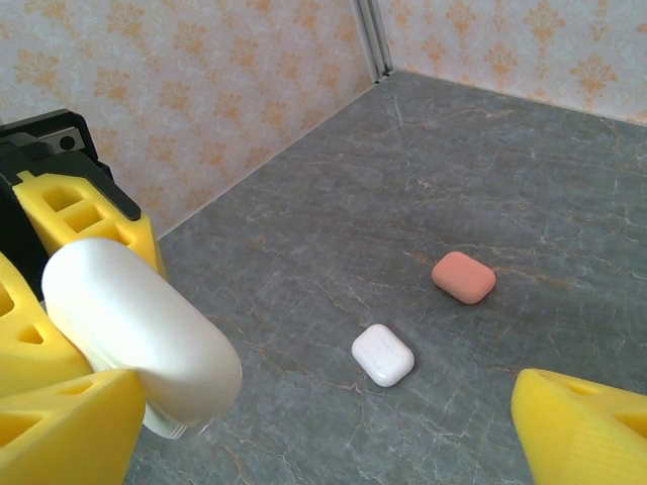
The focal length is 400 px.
how far the spot at (606, 312) from the pink case near (465, 277)
[centimeters] Leave out the unit.

12.1

how far the spot at (264, 70) from the spot at (48, 107)
[centimeters] Leave out the unit.

35.4

how far the spot at (237, 235) from the spot at (455, 247)
[centimeters] Leave out the unit.

32.4

